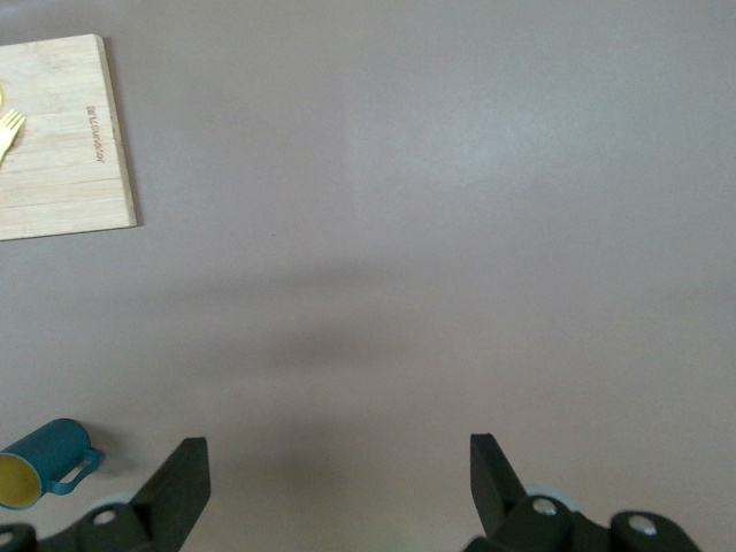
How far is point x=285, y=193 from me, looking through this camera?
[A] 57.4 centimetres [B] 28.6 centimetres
[A] 57.4 centimetres
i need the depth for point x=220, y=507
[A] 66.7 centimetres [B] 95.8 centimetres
[A] 66.7 centimetres
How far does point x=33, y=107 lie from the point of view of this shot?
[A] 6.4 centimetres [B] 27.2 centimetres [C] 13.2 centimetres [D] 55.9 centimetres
[D] 55.9 centimetres
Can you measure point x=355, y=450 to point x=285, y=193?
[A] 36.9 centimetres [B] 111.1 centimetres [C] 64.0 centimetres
[A] 36.9 centimetres
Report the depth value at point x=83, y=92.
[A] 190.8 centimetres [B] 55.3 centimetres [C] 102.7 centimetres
[B] 55.3 centimetres
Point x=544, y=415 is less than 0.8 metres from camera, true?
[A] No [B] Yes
[B] Yes
